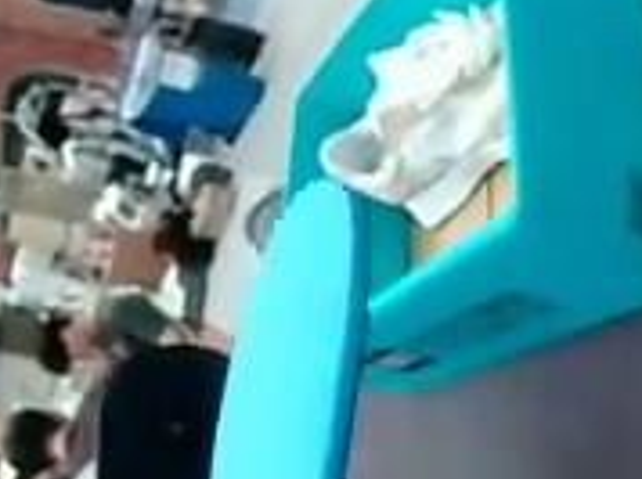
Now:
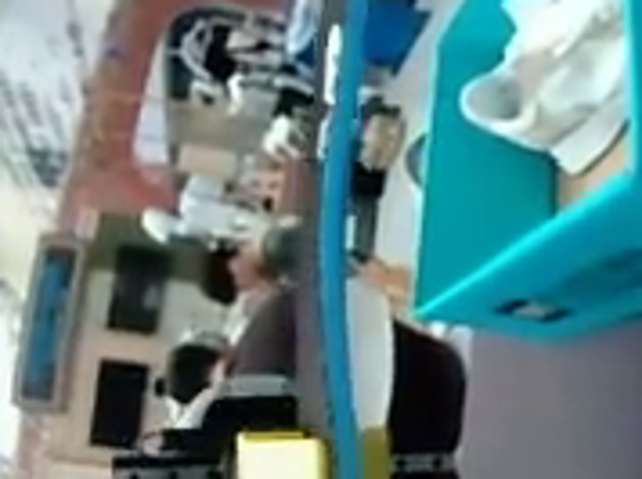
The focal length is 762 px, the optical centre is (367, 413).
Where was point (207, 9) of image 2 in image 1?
[43, 73]
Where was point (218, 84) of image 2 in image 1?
[52, 150]
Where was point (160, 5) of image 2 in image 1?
out of view
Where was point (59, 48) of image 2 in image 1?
out of view
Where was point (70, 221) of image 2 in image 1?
out of view
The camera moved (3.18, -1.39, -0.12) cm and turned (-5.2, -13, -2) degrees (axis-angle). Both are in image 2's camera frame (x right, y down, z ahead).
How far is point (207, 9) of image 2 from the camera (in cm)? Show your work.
Same point in image 1: (43, 73)
Lens distortion: too large to triangulate
Depth ≈ 581.2 cm
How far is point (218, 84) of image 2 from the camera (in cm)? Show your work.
Same point in image 1: (52, 150)
Lens distortion: too large to triangulate
Depth ≈ 537.4 cm
